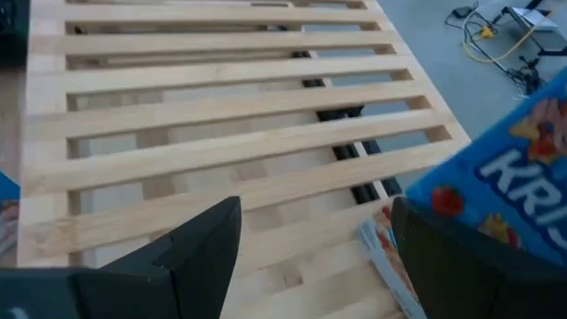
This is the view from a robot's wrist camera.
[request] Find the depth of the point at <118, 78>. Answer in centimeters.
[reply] 16.3 centimeters.
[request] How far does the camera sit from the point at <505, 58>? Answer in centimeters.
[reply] 219.8 centimeters.
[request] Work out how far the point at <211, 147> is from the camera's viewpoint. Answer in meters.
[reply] 0.155 meters.
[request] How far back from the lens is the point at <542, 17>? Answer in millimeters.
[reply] 2335 millimeters.
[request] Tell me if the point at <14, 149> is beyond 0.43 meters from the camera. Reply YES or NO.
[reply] NO.
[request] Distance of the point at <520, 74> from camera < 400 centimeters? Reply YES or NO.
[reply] YES.
